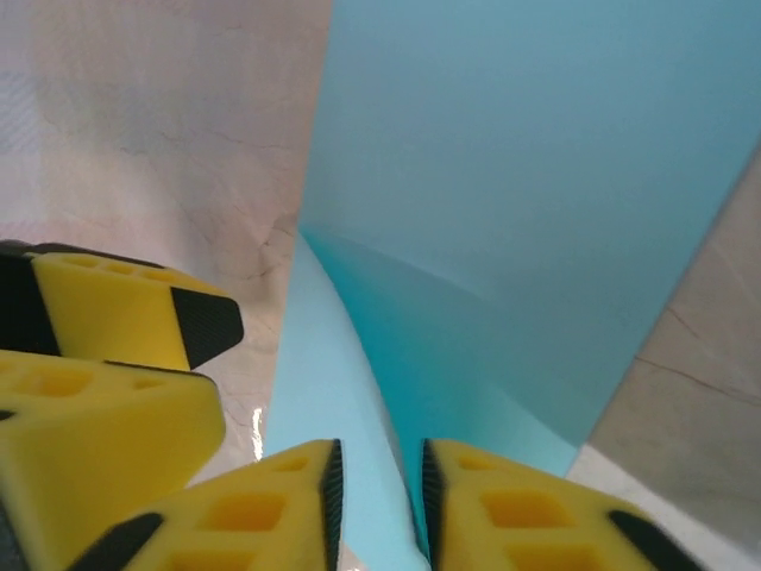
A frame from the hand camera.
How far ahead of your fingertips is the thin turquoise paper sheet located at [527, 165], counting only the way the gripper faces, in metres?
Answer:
approximately 0.028 metres
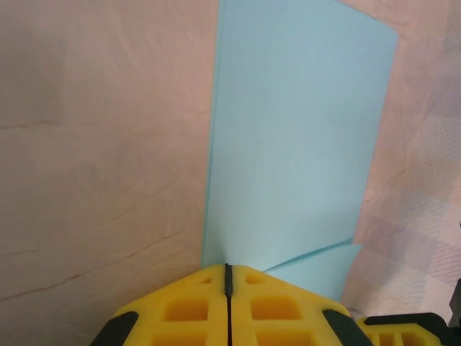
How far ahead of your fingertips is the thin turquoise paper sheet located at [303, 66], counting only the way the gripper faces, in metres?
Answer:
approximately 0.034 metres
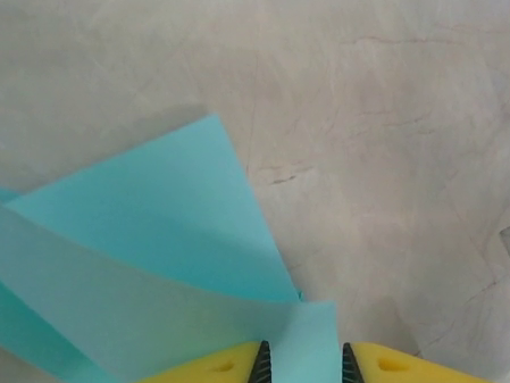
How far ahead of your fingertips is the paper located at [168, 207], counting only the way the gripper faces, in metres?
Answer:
approximately 0.035 metres
